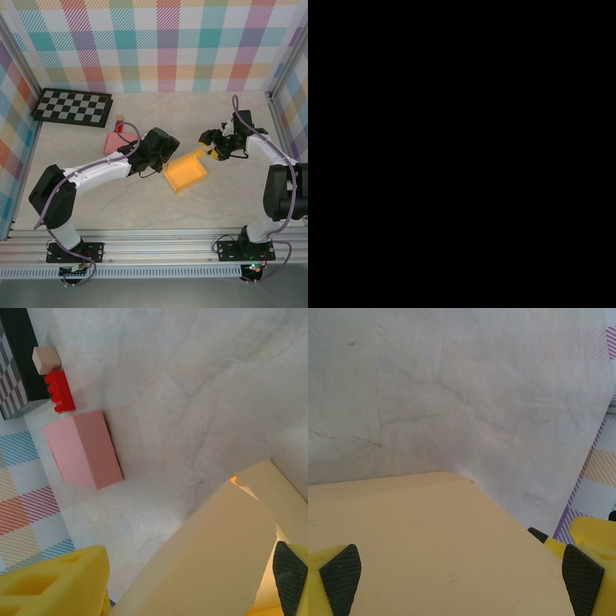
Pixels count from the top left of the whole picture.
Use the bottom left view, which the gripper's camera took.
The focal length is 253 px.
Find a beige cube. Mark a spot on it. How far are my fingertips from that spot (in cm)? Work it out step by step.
Where the fingertips would meet: at (192, 558), depth: about 9.3 cm
Beige cube: at (46, 358), depth: about 38.6 cm
Ahead = object depth - fingertip depth = 38.6 - 9.3 = 29.3 cm
Right of the fingertips: about -22.1 cm
Down from the fingertips: about -19.7 cm
Distance = sqrt(ahead^2 + right^2 + down^2) = sqrt(29.3^2 + (-22.1)^2 + (-19.7)^2) = 41.7 cm
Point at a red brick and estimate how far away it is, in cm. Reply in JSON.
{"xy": [59, 390], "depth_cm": 39.9}
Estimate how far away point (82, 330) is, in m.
0.32
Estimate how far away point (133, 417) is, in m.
0.30
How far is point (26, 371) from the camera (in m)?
0.44
